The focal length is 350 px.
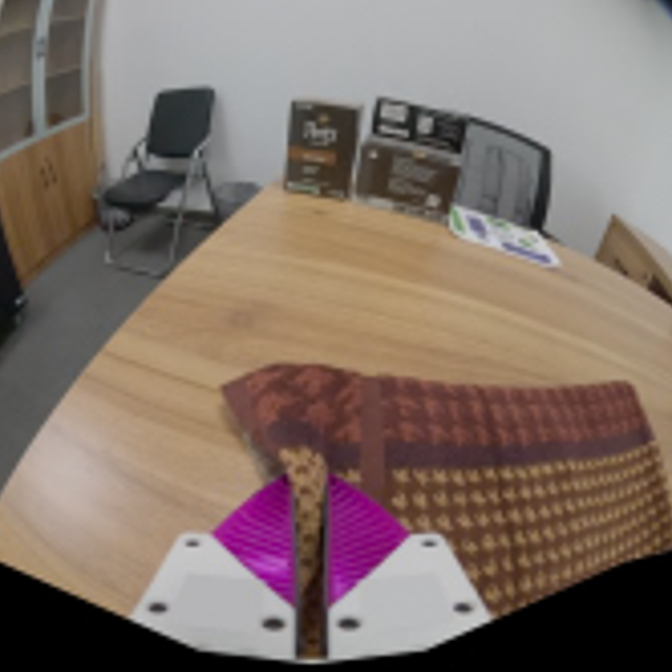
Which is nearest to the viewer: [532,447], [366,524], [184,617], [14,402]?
[184,617]

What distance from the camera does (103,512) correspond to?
15.3 cm

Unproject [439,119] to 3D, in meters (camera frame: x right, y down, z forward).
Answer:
(0.145, -0.293, 0.401)

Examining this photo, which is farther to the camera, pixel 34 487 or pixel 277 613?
pixel 34 487

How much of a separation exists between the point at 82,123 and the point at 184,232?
987 millimetres

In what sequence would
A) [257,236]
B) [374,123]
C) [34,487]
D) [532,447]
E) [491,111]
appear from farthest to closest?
1. [491,111]
2. [374,123]
3. [257,236]
4. [532,447]
5. [34,487]

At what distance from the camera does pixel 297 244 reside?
0.388 m

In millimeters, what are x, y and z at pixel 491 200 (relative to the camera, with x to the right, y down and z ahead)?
(437, -375, 865)

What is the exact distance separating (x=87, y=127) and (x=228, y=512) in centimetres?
224.3

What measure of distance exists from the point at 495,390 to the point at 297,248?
0.251 meters

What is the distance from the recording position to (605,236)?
3.736ft

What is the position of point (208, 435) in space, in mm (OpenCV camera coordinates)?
(-80, 63, 207)

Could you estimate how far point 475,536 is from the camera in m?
0.162

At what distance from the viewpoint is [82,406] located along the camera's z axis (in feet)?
0.660

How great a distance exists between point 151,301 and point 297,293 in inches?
5.34

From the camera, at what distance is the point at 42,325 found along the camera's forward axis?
3.781 ft

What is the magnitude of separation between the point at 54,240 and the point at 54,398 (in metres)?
1.123

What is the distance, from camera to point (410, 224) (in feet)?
1.548

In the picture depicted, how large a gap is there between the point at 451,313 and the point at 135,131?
2.084 meters

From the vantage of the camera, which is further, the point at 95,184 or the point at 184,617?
the point at 95,184

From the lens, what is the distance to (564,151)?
1.244 meters

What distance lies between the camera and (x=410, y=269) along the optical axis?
0.382m

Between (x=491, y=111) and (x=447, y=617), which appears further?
(x=491, y=111)
